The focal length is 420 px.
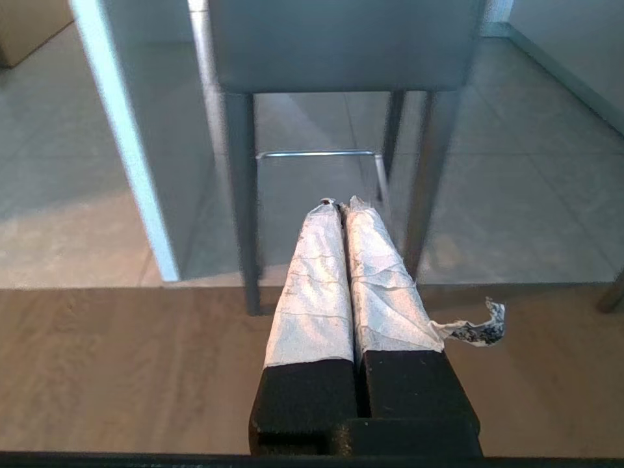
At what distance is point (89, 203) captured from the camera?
1.27 metres

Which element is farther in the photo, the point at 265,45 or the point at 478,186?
the point at 478,186

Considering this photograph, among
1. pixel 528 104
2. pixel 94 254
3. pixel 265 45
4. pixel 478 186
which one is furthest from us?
pixel 528 104

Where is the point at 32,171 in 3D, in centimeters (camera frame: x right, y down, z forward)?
(-93.1, -20.7, 138.2)

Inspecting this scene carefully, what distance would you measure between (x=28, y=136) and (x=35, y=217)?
53.1cm

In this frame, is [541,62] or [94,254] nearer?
[94,254]

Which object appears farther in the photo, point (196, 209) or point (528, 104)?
point (528, 104)

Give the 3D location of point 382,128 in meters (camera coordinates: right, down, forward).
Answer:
(0.272, -0.405, 1.630)

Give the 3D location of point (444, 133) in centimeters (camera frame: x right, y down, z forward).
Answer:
(21.4, -16.2, 68.5)

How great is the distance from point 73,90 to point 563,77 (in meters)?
2.18

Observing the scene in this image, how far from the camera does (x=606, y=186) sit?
53.75 inches

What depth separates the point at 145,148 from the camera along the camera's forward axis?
2.657 feet

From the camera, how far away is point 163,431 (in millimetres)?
775

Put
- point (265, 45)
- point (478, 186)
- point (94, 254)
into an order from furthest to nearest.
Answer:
point (478, 186)
point (94, 254)
point (265, 45)

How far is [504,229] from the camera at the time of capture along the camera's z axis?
3.971 ft

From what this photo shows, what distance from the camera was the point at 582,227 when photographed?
1218 millimetres

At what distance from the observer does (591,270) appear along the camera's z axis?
1095mm

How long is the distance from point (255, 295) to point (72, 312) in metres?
0.44

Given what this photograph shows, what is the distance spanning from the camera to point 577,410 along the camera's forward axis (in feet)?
2.71

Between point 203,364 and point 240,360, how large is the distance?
2.99 inches

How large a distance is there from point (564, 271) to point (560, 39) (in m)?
1.33

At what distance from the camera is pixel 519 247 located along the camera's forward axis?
115.7 centimetres

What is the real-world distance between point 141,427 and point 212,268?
1.352 feet
